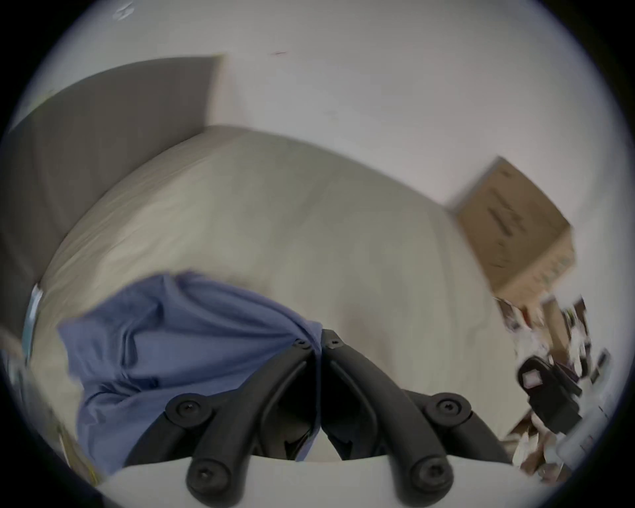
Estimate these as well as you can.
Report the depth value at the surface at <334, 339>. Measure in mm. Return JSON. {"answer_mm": 95}
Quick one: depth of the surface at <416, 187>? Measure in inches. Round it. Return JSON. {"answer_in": 35}
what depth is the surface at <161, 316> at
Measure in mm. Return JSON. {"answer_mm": 208}
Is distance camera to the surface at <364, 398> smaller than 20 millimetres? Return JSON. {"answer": false}
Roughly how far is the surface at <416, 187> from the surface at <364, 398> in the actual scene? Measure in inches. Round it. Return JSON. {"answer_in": 42}
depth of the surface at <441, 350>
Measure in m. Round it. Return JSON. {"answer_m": 0.34}
